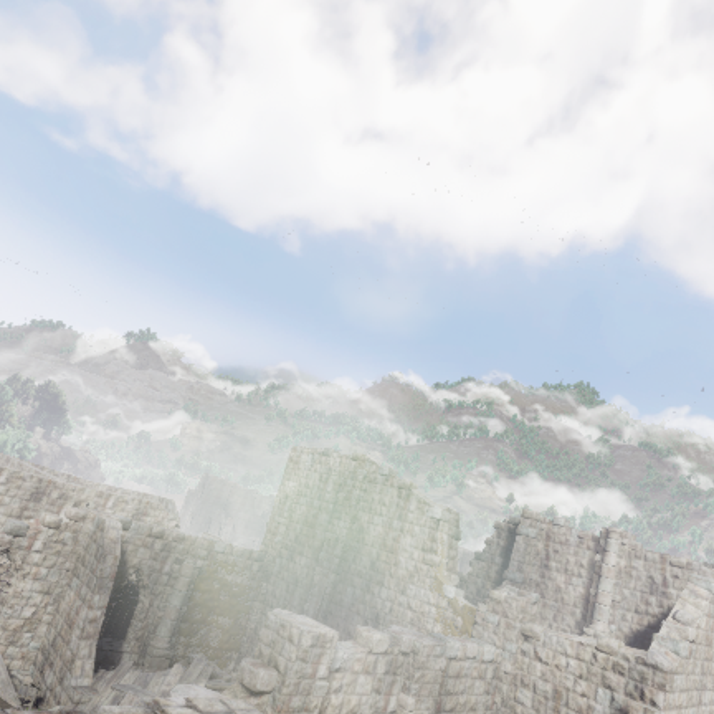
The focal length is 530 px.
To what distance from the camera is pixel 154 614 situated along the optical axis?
79.8 ft

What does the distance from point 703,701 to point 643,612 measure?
6.22 metres

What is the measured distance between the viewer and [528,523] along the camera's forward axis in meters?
28.6

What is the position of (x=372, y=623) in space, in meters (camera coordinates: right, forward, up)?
(0.72, 22.82, -11.65)

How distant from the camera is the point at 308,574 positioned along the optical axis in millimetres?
26605

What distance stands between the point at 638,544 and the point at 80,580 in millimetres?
24919

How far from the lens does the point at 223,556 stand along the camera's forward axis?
2679 cm

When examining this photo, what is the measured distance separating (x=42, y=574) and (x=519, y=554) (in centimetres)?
2232

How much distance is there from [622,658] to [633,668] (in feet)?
1.26

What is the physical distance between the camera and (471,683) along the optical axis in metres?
17.0

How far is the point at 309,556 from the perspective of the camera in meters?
27.0

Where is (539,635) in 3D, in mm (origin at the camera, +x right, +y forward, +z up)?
(6300, 18031, -9678)

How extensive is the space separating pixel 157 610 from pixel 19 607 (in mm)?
5633

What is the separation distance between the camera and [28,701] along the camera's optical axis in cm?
1853

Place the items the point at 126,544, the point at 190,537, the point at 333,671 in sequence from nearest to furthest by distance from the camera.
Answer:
the point at 333,671
the point at 126,544
the point at 190,537

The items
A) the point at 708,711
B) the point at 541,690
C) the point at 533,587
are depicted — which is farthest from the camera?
the point at 533,587

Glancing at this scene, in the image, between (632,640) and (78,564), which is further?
(632,640)

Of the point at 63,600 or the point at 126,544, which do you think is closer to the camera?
the point at 63,600

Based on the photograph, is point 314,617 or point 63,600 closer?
point 63,600

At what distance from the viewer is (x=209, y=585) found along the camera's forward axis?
26.2 meters

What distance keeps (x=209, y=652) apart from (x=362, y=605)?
859 centimetres

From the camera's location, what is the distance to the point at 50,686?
1902 cm

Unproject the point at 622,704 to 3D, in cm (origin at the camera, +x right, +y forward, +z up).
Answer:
(798, 1569, -1053)
